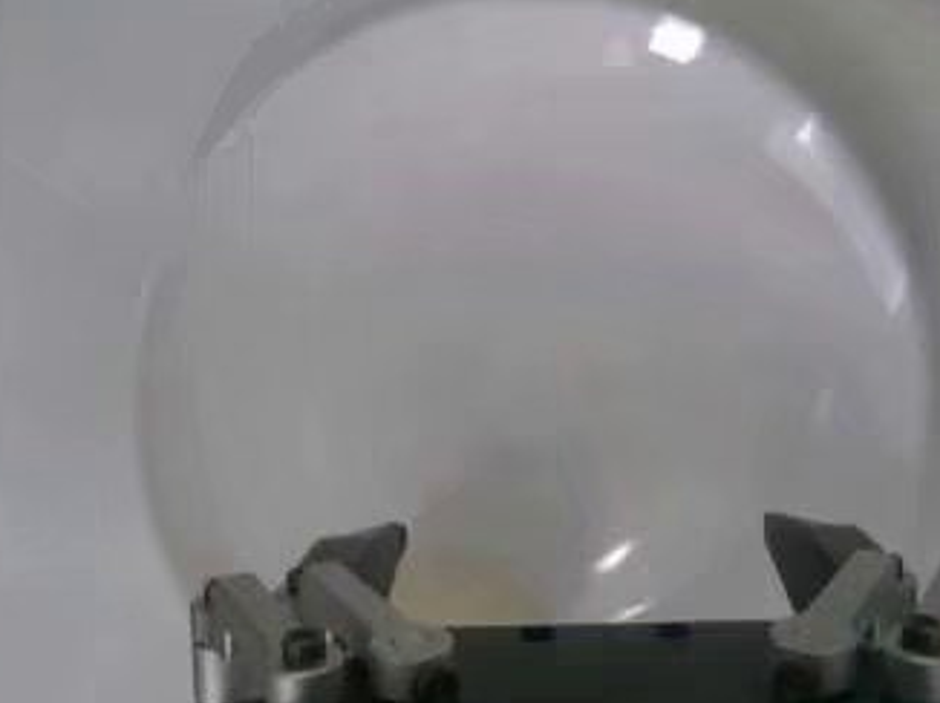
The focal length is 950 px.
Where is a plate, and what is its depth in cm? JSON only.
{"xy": [531, 309], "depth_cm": 39.6}
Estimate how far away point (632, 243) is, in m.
0.397
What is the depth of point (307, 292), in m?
0.382
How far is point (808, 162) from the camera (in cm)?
38.4
